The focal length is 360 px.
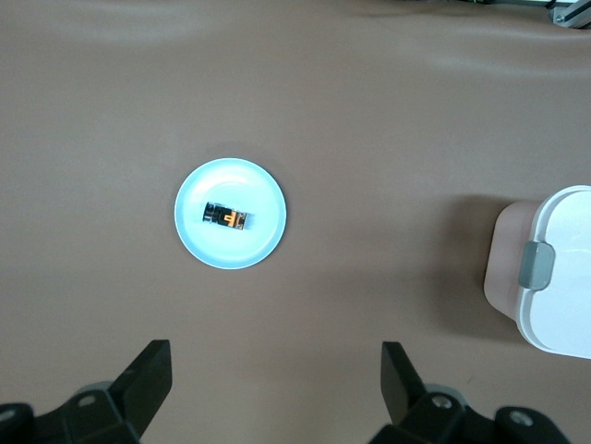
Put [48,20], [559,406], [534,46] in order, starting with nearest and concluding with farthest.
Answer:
1. [48,20]
2. [534,46]
3. [559,406]

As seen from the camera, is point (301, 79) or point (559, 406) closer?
point (301, 79)

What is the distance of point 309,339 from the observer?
2.096 feet

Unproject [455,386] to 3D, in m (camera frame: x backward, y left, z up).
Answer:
(-0.658, -0.292, -0.297)

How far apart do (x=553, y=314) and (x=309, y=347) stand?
0.38 meters

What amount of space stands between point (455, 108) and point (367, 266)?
0.32 m

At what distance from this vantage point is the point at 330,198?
24.47 inches

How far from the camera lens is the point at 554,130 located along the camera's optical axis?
24.81 inches

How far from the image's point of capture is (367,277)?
0.64 m

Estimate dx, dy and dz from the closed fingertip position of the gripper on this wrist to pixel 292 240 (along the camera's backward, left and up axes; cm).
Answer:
(-46.0, 0.0, 3.8)

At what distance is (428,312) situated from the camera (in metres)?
0.65

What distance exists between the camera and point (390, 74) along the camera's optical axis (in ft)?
2.00

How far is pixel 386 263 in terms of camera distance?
2.082 ft

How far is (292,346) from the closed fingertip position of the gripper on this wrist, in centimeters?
49.8

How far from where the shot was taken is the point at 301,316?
0.64 metres

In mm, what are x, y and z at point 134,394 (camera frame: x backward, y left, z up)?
(-117, 54, -56)

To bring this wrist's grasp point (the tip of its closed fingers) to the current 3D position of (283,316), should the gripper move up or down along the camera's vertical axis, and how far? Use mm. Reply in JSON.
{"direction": "down", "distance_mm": 98}

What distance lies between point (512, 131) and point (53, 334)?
87.9cm

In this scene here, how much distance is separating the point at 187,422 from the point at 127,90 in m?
0.59

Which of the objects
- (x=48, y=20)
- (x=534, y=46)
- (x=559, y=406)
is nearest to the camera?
(x=48, y=20)

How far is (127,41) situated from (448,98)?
54.9cm

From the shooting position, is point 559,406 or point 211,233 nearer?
point 211,233

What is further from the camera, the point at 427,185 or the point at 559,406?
the point at 559,406

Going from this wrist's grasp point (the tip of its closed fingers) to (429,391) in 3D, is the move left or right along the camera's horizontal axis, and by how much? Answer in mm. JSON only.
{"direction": "right", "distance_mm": 52}

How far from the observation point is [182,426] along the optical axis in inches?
25.24

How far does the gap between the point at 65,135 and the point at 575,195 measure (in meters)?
0.78

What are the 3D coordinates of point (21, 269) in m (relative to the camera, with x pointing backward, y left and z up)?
(-0.607, 0.473, -0.075)
